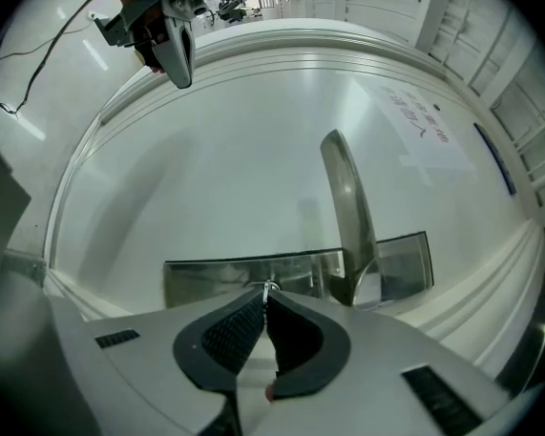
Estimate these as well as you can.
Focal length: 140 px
Need the farther of the point at (159, 122) and the point at (206, 240) from the camera.
Answer:
The point at (159, 122).
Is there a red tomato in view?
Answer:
Nope
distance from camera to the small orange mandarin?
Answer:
I can't spot any small orange mandarin.
does the long metal lock plate at pixel (216, 275) exceed 0.06 metres in distance from the camera
Answer:
Yep
Find the depth of the point at (204, 210).
Answer:
The point at (204, 210) sits about 0.172 metres away.
Give the pixel coordinates of the door handle.
Answer:
(348, 206)
